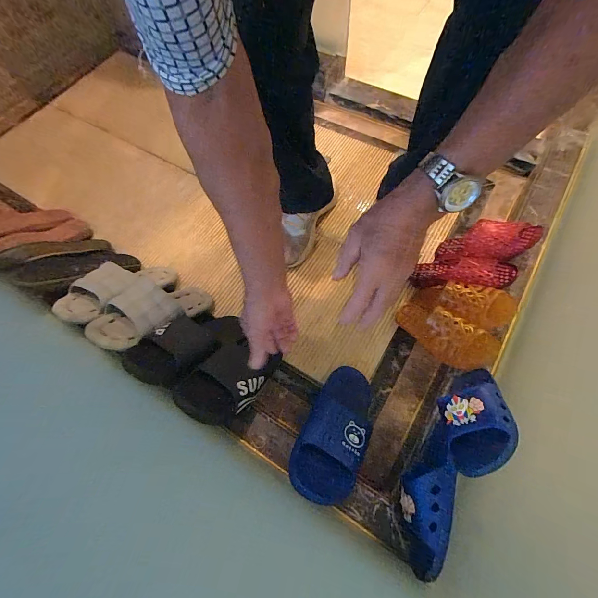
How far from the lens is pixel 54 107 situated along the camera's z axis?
1123 mm

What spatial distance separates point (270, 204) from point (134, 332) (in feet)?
1.23

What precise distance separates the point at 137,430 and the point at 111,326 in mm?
206

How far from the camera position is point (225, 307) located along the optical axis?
2.451 feet

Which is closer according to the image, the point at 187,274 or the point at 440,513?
the point at 440,513

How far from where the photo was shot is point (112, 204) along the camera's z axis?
0.99m

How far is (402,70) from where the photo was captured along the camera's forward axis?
1146 millimetres

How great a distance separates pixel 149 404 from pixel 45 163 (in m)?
1.01

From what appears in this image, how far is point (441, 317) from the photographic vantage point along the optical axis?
1.860ft

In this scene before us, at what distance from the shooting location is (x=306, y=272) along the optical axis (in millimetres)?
779

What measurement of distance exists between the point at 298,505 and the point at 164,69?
58.4 cm

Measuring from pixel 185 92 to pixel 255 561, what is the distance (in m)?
0.60

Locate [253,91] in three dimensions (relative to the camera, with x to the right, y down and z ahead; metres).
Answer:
(-0.049, -0.225, 0.340)

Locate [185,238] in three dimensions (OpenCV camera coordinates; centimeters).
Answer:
(-30.5, -16.3, 83.5)

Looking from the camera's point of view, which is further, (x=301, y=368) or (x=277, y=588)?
(x=301, y=368)

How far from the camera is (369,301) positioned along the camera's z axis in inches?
14.42

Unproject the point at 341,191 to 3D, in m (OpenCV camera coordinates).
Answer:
(0.119, -0.302, 0.876)

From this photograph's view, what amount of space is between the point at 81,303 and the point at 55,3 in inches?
50.32

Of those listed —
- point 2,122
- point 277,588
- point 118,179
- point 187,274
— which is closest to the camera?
point 277,588

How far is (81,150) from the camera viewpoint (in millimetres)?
1087

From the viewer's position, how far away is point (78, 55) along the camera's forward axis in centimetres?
131.2

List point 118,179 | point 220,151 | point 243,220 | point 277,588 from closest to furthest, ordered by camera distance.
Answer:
1. point 220,151
2. point 243,220
3. point 277,588
4. point 118,179
